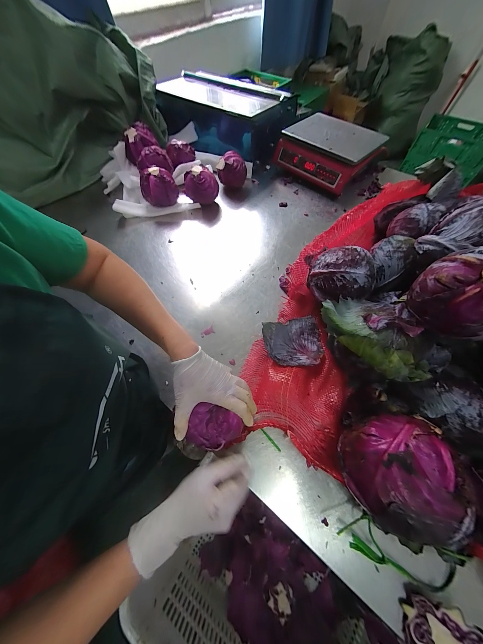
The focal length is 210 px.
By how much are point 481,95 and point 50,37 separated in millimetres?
1794

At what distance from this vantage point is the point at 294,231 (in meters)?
0.603

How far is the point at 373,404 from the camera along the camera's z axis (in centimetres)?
35.3

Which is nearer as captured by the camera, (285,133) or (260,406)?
(260,406)

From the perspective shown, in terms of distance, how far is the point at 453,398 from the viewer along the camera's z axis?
10.94 inches

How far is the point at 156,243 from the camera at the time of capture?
589 millimetres

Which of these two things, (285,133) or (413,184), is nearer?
(413,184)

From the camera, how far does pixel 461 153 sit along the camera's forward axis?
1.131 metres

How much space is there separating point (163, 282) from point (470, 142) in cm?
176.1

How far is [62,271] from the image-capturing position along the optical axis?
23.6 centimetres

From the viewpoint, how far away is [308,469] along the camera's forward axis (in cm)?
34.8

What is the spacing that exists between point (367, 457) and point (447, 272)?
25.2cm

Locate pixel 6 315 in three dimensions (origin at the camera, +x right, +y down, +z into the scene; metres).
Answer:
(-0.179, -0.005, 0.157)

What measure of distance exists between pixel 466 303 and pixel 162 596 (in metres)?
0.850

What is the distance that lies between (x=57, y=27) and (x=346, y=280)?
809mm

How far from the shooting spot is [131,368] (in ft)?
1.315

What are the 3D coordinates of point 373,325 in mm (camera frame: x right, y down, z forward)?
(202, 5, 315)

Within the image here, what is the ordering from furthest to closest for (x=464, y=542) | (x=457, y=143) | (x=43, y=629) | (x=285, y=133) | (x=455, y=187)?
(x=457, y=143)
(x=285, y=133)
(x=455, y=187)
(x=464, y=542)
(x=43, y=629)

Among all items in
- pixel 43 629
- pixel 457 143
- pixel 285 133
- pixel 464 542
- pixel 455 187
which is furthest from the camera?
pixel 457 143

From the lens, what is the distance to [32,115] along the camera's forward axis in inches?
19.78

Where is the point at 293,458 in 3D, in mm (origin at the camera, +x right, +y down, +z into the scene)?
(89, 236, 356)

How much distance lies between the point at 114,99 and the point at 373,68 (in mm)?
1461

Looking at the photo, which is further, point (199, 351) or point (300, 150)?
point (300, 150)
